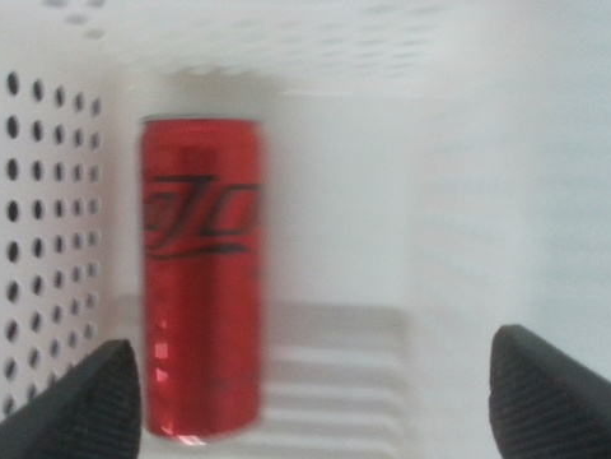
### Distance from the can at [200, 267] to the surface at [46, 126]? Reply in plain English.
I'd say 84 millimetres.

